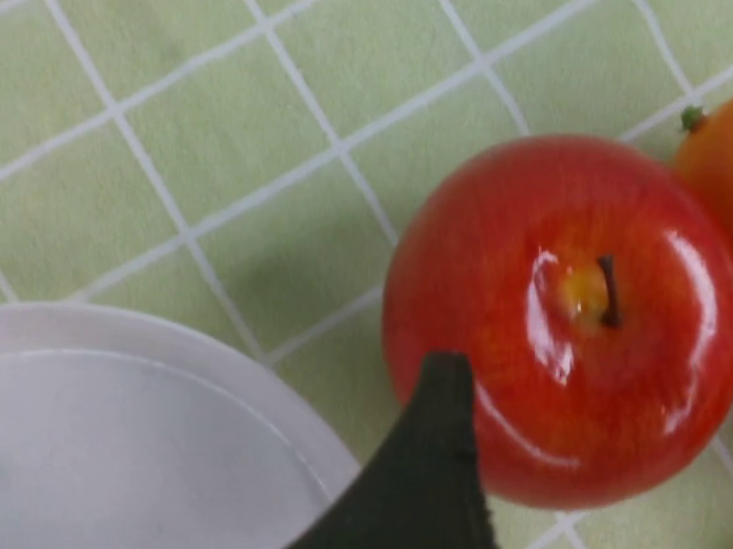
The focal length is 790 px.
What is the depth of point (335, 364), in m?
0.217
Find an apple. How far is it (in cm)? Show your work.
Position in the image: (560, 261)
Endpoints: (437, 187), (699, 452)
Size in the image = √((699 - 437)² + (452 - 187)²) = 373 px
Physical size ≈ 7.6 cm
Distance = focal length × physical size / size in the image = 790 × 7.6 / 373 = 16.1 cm
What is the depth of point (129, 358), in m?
0.210
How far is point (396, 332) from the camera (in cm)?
16.8
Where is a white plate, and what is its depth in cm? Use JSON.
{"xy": [150, 438], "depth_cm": 21.0}
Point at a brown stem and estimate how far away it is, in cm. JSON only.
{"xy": [610, 317], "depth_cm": 15.6}
